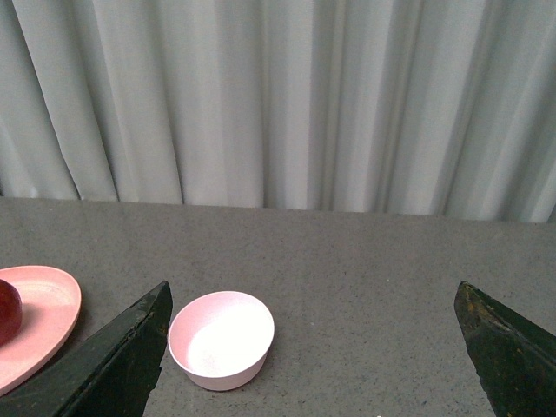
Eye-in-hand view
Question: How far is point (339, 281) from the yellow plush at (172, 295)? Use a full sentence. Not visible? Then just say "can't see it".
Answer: can't see it

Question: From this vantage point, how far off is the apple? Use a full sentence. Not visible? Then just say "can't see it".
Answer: The camera is separated from the apple by 416 mm.

